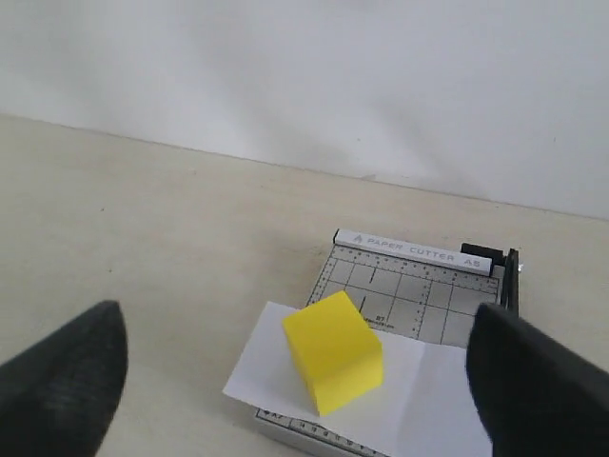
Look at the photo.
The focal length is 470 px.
forward gap from the fingertips along the tool axis to the paper near (422,413) (cm): 19.6
the bright yellow matte cube near (335,347) L/R of the fingertips: right
the small grey cutter board near (413,290) fingertip range (cm): 36.9
